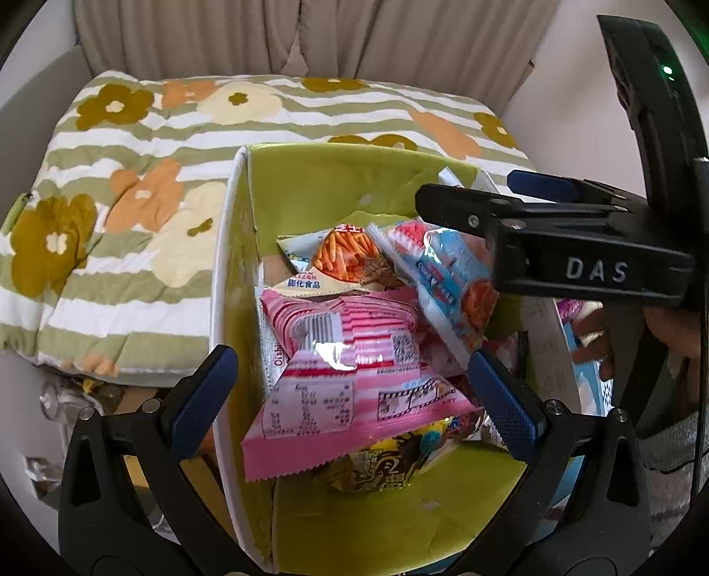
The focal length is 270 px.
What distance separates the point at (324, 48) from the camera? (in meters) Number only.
0.94

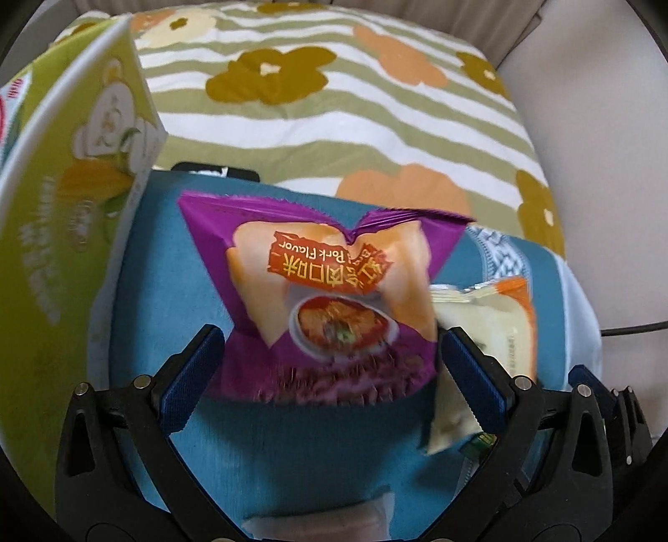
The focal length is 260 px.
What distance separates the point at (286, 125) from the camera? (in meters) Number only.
0.39

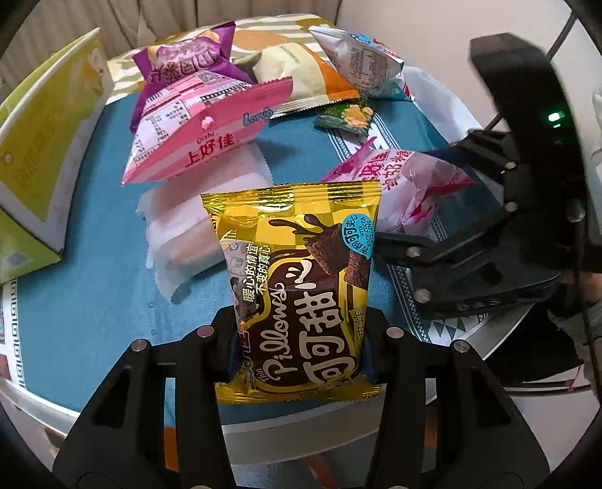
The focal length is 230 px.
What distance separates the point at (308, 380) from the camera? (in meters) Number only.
0.07

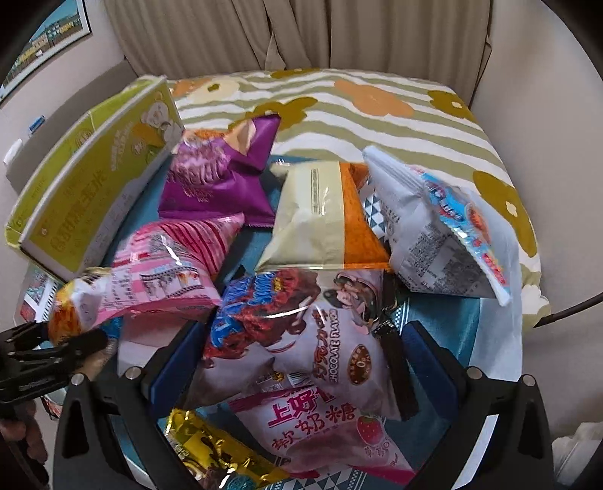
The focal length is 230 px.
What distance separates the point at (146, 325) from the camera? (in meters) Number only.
0.16

